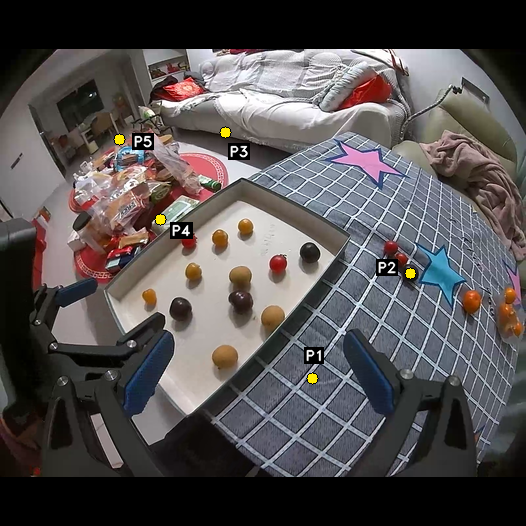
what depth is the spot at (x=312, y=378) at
~196 millimetres

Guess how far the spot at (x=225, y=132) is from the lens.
~1373 millimetres

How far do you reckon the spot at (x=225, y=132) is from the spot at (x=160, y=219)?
~1319 millimetres

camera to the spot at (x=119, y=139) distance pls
~2796 millimetres

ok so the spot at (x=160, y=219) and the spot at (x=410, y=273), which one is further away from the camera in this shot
The spot at (x=160, y=219)

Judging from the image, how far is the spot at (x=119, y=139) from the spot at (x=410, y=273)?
~4945 millimetres

